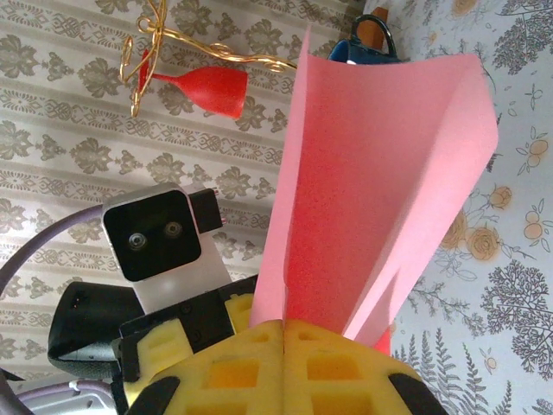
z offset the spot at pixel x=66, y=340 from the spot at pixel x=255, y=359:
5.7 inches.
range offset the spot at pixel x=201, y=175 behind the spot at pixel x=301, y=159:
22.3 inches.
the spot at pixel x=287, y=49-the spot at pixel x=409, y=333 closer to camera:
The spot at pixel x=409, y=333.
